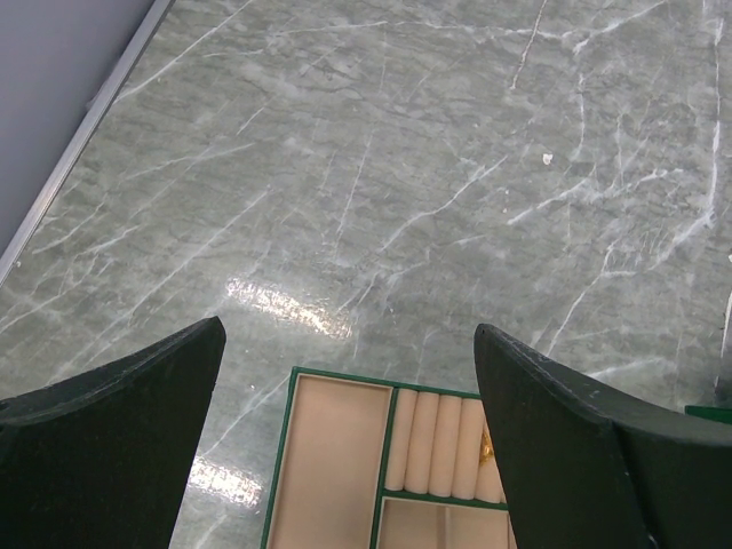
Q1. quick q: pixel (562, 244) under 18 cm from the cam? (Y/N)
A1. N

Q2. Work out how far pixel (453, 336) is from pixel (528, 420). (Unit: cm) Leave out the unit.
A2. 22.7

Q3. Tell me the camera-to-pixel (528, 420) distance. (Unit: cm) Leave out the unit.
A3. 9.9

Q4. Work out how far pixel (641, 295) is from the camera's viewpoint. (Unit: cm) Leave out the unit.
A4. 34.8

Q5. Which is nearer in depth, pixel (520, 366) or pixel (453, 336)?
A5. pixel (520, 366)

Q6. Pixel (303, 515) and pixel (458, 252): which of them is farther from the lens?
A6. pixel (458, 252)

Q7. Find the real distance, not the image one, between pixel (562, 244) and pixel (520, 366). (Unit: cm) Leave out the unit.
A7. 27.6

